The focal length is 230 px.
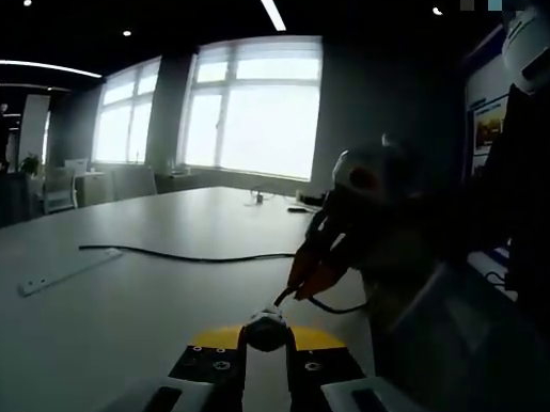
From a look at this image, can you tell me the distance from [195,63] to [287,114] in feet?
5.77

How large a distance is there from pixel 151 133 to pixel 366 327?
3.71 m

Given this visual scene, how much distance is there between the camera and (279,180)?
8.281ft

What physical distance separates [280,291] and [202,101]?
308.0 cm

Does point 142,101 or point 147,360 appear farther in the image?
point 142,101

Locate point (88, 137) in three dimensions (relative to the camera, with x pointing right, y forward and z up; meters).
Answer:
(-4.004, 3.492, 1.617)

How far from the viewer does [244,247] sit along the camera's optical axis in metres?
0.65

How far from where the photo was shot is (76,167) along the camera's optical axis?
2.22 m

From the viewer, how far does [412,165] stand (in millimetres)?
203

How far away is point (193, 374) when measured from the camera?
0.195ft

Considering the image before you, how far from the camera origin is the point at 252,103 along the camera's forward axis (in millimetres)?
2607

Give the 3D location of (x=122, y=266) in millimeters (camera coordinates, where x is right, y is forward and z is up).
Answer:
(-342, 409, -129)

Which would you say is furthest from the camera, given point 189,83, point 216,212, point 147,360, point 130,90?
point 130,90

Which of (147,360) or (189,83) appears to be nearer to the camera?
(147,360)

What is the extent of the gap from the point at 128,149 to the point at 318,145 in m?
3.20

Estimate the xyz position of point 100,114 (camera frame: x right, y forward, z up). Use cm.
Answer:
(-368.9, 350.6, 208.2)

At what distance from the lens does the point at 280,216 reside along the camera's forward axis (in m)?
1.17

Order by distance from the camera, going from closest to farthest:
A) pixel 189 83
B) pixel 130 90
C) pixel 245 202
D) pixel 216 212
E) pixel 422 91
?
pixel 216 212, pixel 245 202, pixel 422 91, pixel 189 83, pixel 130 90

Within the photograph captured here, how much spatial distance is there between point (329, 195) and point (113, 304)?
379 mm

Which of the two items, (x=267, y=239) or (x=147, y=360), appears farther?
(x=267, y=239)

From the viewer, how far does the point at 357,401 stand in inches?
1.70

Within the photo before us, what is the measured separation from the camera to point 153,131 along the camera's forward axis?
305.2 centimetres

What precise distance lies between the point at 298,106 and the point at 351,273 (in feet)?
7.58
